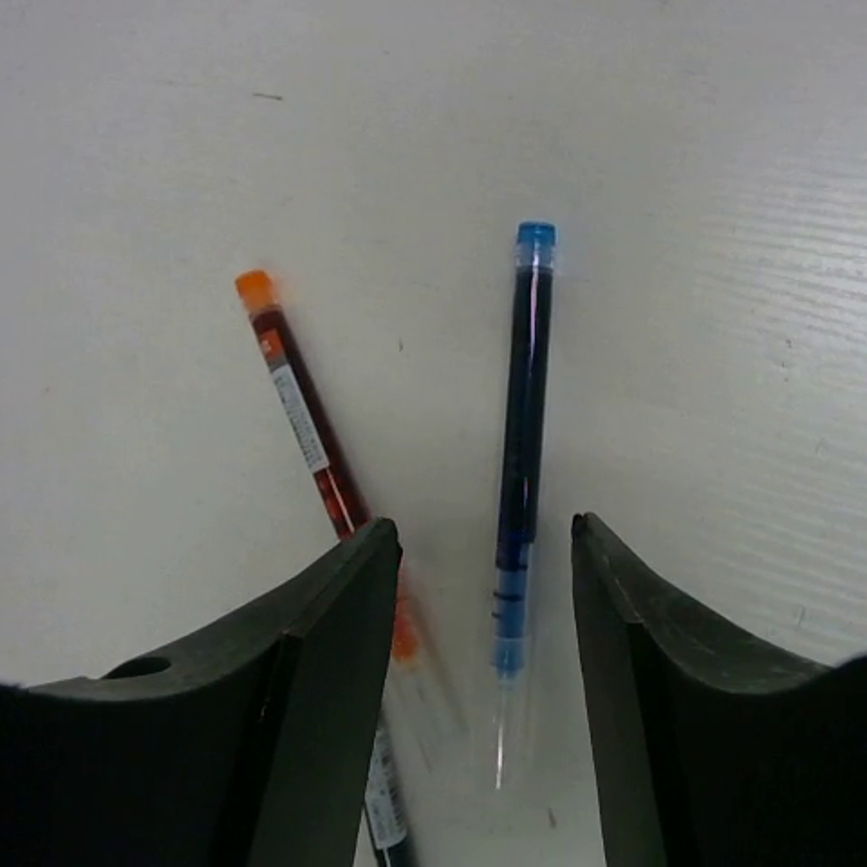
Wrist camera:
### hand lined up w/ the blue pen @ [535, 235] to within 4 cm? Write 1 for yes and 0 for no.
1

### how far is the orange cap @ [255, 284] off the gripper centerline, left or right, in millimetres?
left by 63 mm

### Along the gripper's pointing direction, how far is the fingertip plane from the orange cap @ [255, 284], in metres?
0.076 m

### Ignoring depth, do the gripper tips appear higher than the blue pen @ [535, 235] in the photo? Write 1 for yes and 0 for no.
0

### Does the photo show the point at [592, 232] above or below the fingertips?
above

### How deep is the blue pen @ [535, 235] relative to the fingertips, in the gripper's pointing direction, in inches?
2.7 in

